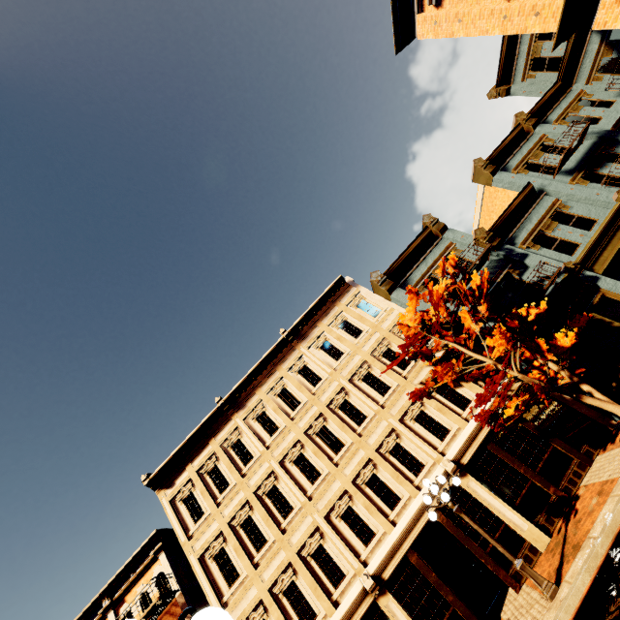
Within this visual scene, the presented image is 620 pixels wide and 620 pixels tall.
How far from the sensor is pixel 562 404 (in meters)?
12.2

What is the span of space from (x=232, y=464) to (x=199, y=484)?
1865 mm

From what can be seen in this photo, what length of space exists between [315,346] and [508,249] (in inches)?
441

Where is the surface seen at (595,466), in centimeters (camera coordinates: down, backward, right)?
(536, -1062, 978)

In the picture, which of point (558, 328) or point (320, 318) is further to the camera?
point (320, 318)

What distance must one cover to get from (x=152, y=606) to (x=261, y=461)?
6.81m

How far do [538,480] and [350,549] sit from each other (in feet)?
24.3

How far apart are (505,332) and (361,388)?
7.22 m

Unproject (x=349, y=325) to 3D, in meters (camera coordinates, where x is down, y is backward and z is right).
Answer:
(0.84, -17.36, 2.20)

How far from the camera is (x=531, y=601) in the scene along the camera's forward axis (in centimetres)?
870

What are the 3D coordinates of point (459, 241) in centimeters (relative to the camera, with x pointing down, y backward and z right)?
(-379, -1722, 831)

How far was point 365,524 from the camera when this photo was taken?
12.2 metres

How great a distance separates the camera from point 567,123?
64.3 ft

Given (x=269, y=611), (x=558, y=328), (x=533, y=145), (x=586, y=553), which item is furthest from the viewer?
(x=533, y=145)

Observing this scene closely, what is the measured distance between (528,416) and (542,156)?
628 inches

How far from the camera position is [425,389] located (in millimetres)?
12375

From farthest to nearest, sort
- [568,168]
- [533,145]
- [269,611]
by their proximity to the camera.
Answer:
[533,145] > [568,168] > [269,611]

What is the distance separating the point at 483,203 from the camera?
20.9 metres

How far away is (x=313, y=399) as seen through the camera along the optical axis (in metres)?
15.5

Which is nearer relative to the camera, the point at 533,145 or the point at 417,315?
the point at 417,315

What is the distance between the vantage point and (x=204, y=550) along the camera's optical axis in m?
13.5

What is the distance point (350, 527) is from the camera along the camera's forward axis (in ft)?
40.4

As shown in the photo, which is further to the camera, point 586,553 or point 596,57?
point 596,57
